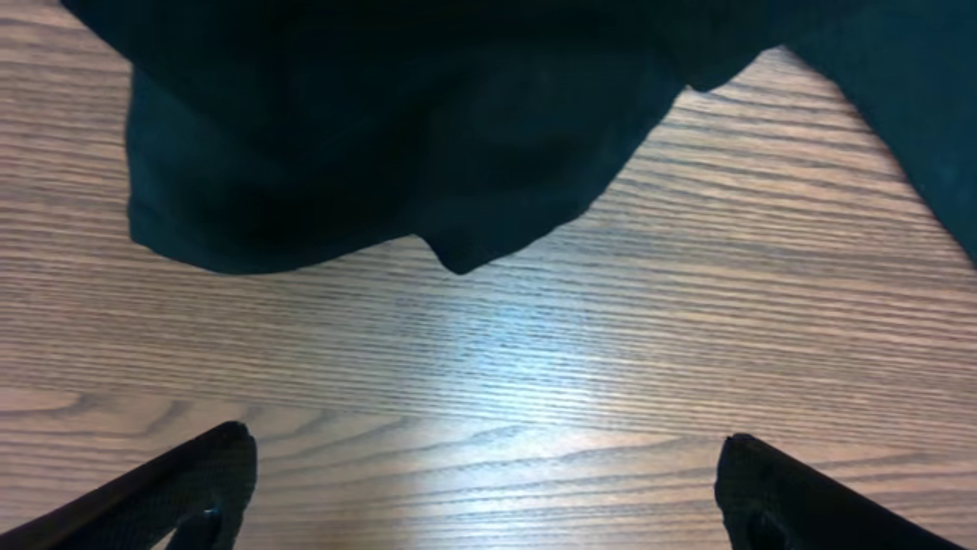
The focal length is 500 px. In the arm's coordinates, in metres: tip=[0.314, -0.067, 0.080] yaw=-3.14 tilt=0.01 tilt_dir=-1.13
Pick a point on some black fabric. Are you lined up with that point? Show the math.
Black fabric: pixel (351, 122)
Going straight down, the gripper lands at: (491, 265)
Offset right in the picture ≈ -0.043 m
Offset up in the picture ≈ 0.048 m
Picture right, in the arm's axes = (cos(yaw), sin(yaw)) = (cos(-3.14), sin(-3.14)) = (-1.000, -0.002)
Picture up, in the arm's axes = (-sin(yaw), cos(yaw)) = (0.002, -1.000)
Move = offset right × picture right + offset up × picture up = -0.043 × (-1.000, -0.002) + 0.048 × (0.002, -1.000) = (0.043, -0.048) m
New position = tip + move = (0.314, -0.067) + (0.043, -0.048) = (0.357, -0.115) m
Length of the move = √(0.043² + (-0.048)²) = 0.064 m
Lined up (within 0.02 m)? 0.064 ≥ 0.02, so no
